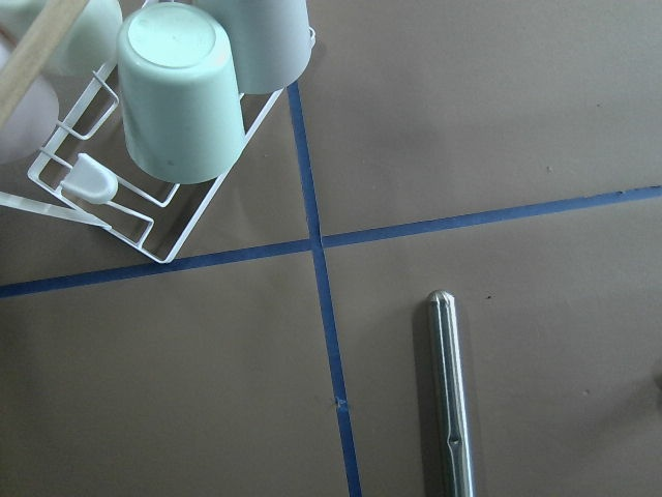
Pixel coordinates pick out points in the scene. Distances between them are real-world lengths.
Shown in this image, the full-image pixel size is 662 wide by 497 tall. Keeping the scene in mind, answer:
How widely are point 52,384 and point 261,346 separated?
0.17 metres

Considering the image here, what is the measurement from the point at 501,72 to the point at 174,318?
342 mm

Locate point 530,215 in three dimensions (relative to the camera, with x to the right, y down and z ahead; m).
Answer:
(0.168, -0.030, 0.406)

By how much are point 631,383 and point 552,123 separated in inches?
9.04

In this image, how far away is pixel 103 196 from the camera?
0.24 meters

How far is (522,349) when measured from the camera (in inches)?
15.82

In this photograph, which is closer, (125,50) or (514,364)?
(125,50)

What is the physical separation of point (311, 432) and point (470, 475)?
13.0cm

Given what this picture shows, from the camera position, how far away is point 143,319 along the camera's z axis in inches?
15.35

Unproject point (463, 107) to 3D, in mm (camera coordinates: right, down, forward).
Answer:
(112, -122, 408)

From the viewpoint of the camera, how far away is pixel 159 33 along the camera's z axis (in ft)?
0.81

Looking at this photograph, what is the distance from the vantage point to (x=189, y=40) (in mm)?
248

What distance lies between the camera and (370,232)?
400mm

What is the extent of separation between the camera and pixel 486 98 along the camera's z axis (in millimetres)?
409

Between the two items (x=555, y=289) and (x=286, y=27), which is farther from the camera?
(x=555, y=289)

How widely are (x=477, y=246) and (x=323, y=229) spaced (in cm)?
13.0

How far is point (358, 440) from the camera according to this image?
393 millimetres

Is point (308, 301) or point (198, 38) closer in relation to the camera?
point (198, 38)

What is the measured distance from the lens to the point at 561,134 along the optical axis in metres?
0.41

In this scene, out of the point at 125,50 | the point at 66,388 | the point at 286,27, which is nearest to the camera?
the point at 125,50

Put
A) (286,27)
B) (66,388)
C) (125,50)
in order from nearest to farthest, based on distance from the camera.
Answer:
(125,50), (286,27), (66,388)

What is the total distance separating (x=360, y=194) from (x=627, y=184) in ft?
0.75

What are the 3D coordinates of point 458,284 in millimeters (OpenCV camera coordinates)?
(106, 27, 402)
